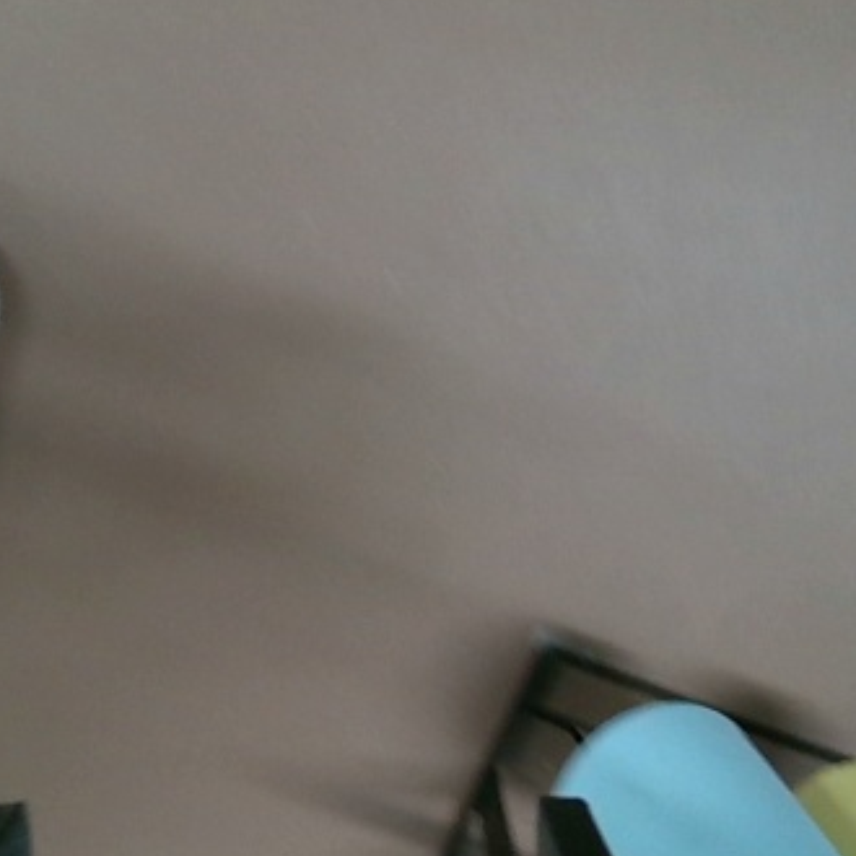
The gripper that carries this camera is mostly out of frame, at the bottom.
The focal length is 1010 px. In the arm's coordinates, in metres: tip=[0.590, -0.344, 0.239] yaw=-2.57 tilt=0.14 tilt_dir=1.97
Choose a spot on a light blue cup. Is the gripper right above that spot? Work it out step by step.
Light blue cup: at (701, 828)
Where the gripper would land: (339, 467)
Offset right in the picture ~ 0.110 m
Offset up in the picture ~ -0.080 m
Picture right, in the arm's axes = (cos(yaw), sin(yaw)) = (cos(-2.57), sin(-2.57)) = (-0.841, -0.541)
Picture up, in the arm's axes = (-sin(yaw), cos(yaw)) = (0.541, -0.841)
Move = offset right * picture right + offset up * picture up = 0.110 * (-0.841, -0.541) + (-0.080) * (0.541, -0.841) = (-0.136, 0.008) m
Goal = tip + move = (0.590, -0.344) + (-0.136, 0.008) = (0.454, -0.336) m
Length of the move = sqrt((-0.136)**2 + 0.008**2) = 0.136 m
Lined up (within 0.02 m)? 0.136 >= 0.02, so no
